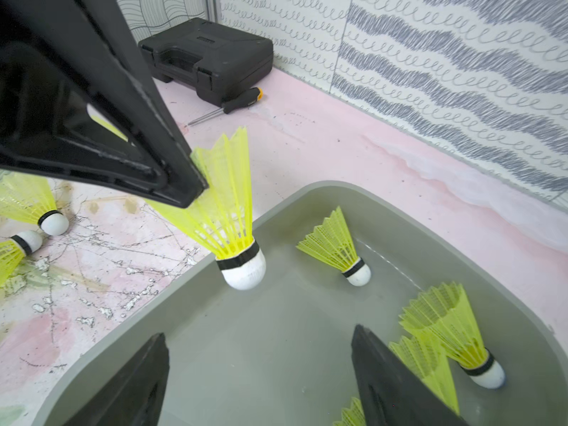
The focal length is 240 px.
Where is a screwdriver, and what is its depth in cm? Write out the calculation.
Position in the image: (234, 103)
Edges: (196, 123), (261, 91)
Size in the image = sqrt((261 - 196)**2 + (123 - 91)**2) = 72 px
Actual size ~ 14.2 cm
Depth = focal length * actual size / size in the image = 240 * 14.2 / 72 = 47.3 cm
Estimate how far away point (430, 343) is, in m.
0.204
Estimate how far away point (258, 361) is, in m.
0.226
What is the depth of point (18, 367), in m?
0.223
